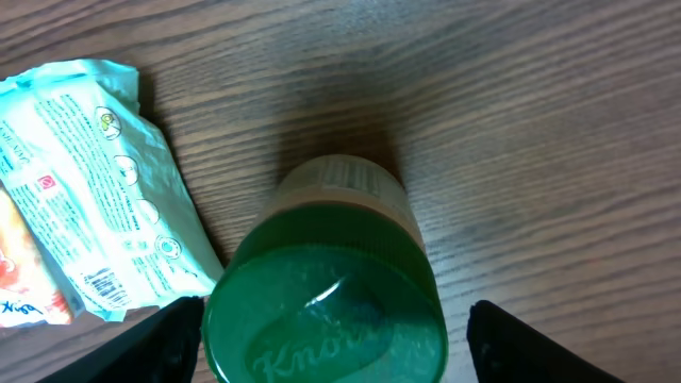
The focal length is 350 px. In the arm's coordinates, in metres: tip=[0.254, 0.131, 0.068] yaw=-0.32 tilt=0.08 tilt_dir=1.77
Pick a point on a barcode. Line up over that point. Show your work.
Barcode: pixel (102, 280)
Going straight down, the gripper lands at: (336, 316)
Offset right in the picture ≈ -0.115 m
Offset up in the picture ≈ -0.034 m, after correcting for the viewing angle (in raw pixels, the point is above the landing spot)
Picture right, in the arm's axes = (cos(yaw), sin(yaw)) = (cos(-0.32), sin(-0.32)) = (0.949, -0.315)
Picture up, in the arm's axes = (-sin(yaw), cos(yaw)) = (0.315, 0.949)
Move = offset right × picture right + offset up × picture up = -0.115 × (0.949, -0.315) + (-0.034) × (0.315, 0.949) = (-0.120, 0.004) m
Goal = tip + move = (0.254, 0.131) + (-0.120, 0.004) = (0.134, 0.135) m
Distance to move = √((-0.120)² + 0.004²) = 0.120 m
Already lined up (within 0.02 m)? 0.120 ≥ 0.02, so no
